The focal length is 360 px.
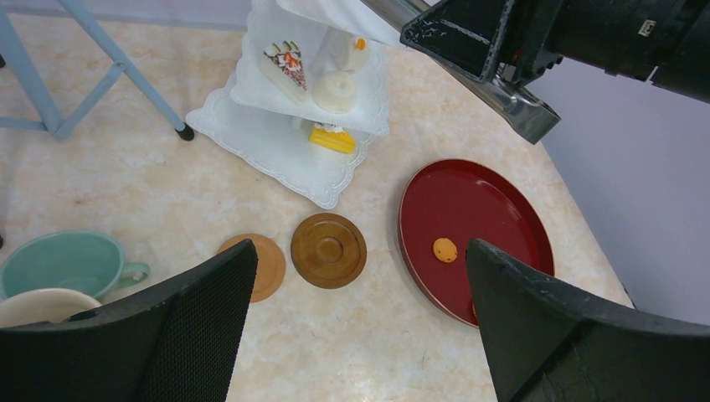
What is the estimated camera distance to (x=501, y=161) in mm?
745

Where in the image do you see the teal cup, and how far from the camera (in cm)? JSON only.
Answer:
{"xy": [59, 261], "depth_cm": 37.1}

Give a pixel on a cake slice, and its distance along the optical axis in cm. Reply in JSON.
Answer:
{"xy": [283, 65], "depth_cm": 42.7}

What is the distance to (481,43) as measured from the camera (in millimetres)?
232

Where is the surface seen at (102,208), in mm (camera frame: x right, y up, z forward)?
(-315, -10, 437)

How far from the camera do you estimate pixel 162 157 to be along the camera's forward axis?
0.49m

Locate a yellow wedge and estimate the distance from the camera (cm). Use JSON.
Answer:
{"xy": [332, 139], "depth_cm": 57.7}

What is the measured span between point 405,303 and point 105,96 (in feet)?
1.69

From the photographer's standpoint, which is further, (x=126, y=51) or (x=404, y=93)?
(x=404, y=93)

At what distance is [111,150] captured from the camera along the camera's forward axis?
0.47 meters

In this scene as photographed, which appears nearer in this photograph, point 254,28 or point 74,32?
point 254,28

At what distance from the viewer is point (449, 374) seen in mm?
501

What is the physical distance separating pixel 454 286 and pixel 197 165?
0.42 metres

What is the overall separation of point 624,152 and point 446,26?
69.1 cm

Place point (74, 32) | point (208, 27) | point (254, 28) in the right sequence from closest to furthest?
point (254, 28) → point (74, 32) → point (208, 27)

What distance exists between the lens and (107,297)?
393 mm

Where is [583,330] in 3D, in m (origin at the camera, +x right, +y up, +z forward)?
(0.043, -0.025, 0.070)

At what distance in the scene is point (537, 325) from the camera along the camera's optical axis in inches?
3.46

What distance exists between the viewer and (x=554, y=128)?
0.86 metres

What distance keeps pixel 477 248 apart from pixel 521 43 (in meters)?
0.15

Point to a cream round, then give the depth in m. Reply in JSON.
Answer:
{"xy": [335, 90], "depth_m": 0.448}
